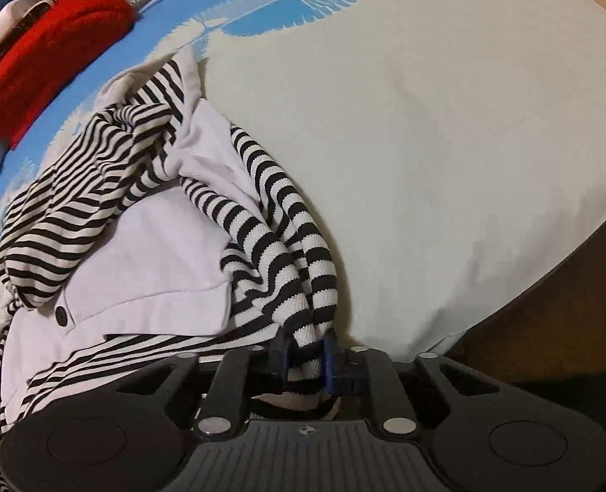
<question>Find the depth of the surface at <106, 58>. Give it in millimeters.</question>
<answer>Somewhere near 595 mm.</answer>
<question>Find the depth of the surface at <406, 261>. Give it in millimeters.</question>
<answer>Somewhere near 180 mm.</answer>
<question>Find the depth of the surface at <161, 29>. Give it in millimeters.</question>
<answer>Somewhere near 528 mm.</answer>
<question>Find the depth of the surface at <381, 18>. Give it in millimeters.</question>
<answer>Somewhere near 298 mm.</answer>
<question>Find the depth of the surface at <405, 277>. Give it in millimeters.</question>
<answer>Somewhere near 177 mm.</answer>
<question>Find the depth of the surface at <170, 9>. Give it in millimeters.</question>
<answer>Somewhere near 594 mm.</answer>
